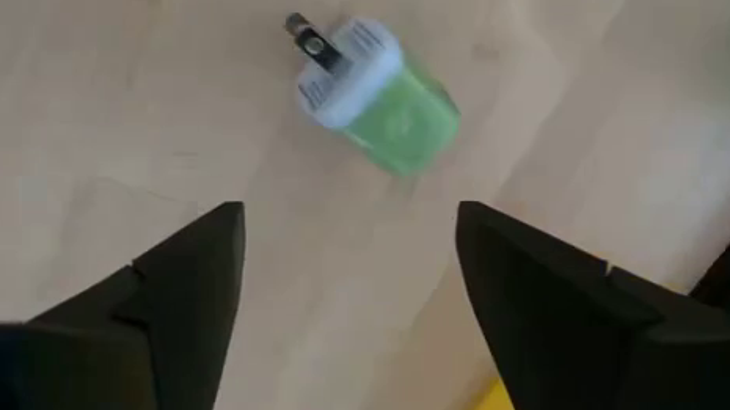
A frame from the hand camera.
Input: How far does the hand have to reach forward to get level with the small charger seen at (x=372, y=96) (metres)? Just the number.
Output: 0.028
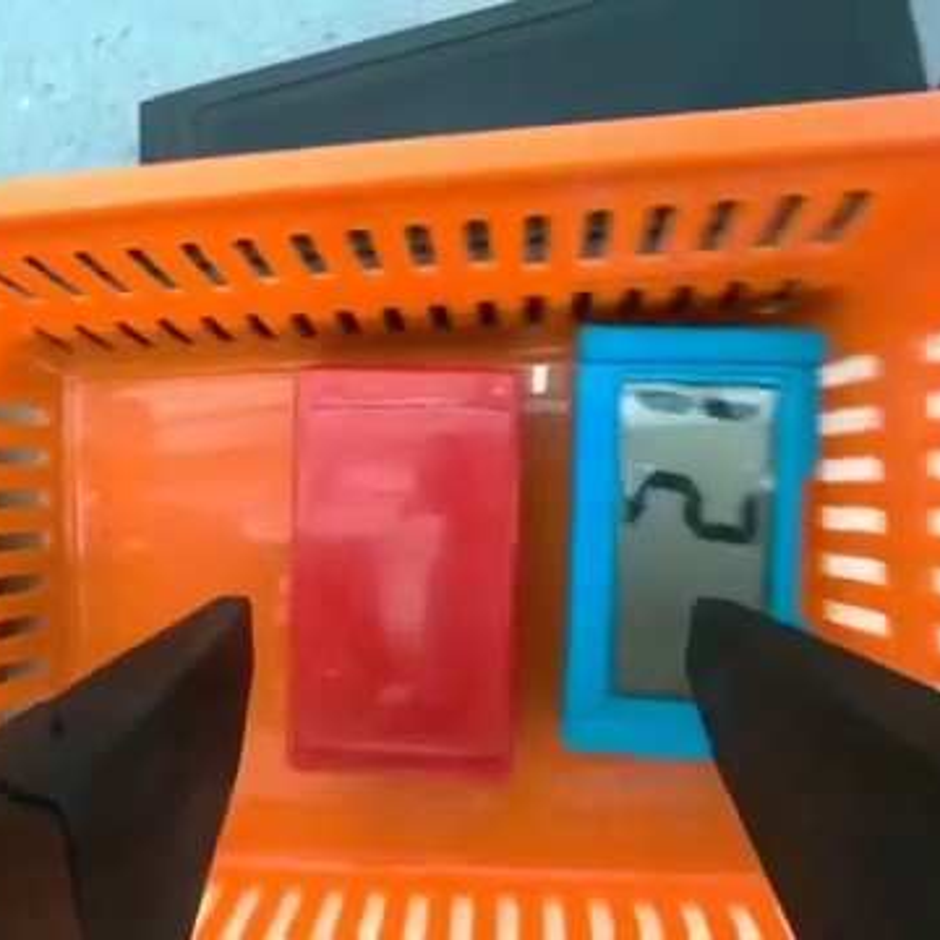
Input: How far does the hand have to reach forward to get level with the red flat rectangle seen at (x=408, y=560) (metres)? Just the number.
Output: 0.011
